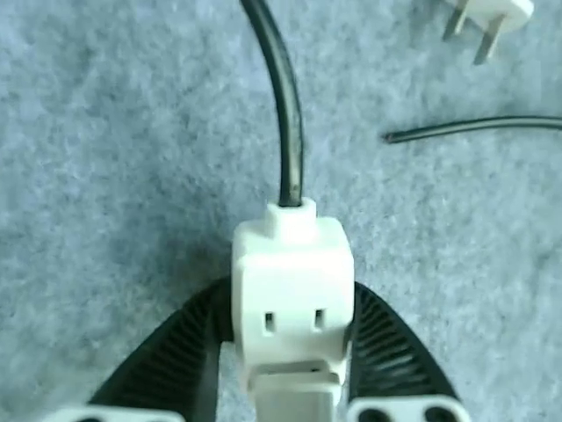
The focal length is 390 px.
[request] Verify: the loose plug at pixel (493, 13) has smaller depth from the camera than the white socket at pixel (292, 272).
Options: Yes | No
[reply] No
